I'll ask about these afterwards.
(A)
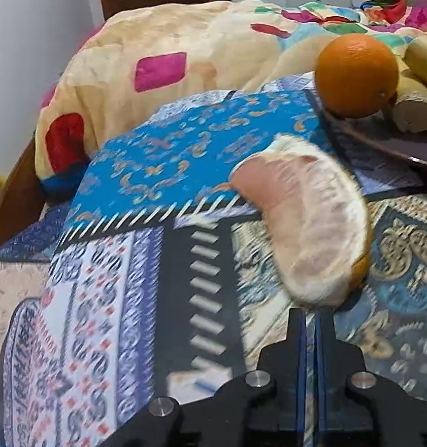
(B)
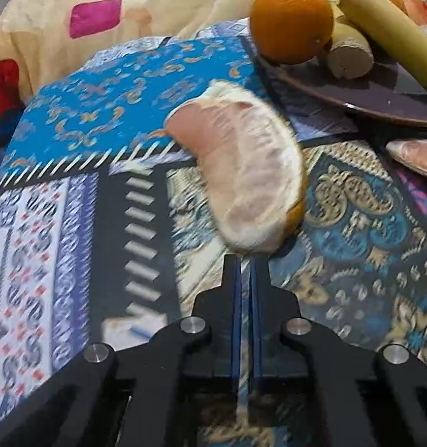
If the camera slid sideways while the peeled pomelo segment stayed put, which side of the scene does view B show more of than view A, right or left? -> right
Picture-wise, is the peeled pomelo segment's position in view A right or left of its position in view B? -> right
